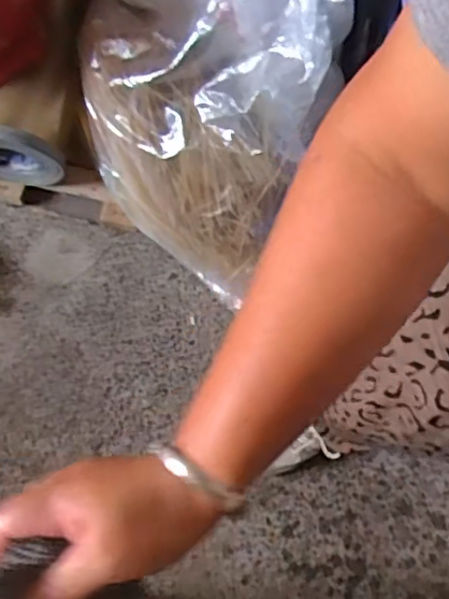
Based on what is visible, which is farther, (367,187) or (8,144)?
(8,144)

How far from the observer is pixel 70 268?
1140 millimetres

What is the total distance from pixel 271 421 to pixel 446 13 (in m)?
0.196

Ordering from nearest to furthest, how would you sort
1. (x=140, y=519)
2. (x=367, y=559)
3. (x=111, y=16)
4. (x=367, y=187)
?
(x=367, y=187) < (x=140, y=519) < (x=111, y=16) < (x=367, y=559)

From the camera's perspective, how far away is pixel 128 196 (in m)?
0.981

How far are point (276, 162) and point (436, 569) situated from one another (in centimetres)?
68.2

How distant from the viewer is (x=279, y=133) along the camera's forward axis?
90.2 cm

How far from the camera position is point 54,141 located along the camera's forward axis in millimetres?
1072

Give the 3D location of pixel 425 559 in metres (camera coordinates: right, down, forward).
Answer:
(0.314, 0.401, 1.066)

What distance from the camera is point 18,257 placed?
3.714ft

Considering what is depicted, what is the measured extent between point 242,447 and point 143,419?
797 mm

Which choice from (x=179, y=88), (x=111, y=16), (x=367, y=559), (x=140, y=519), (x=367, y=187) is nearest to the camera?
(x=367, y=187)

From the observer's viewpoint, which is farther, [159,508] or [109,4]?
[109,4]

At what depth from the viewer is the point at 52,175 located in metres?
1.026

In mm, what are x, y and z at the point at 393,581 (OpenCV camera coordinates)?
(260, 429, 1054)

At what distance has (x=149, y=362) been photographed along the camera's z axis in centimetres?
111.1

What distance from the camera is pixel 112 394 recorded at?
3.574ft

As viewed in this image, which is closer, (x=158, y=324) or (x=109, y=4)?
(x=109, y=4)

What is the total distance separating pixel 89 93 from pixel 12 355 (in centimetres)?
46.9

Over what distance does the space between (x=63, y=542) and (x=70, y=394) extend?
2.548 ft

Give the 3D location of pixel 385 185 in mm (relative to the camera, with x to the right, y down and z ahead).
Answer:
(72, -52, 282)

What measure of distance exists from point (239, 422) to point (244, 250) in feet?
2.257

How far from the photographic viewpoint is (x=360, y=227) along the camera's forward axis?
288 millimetres
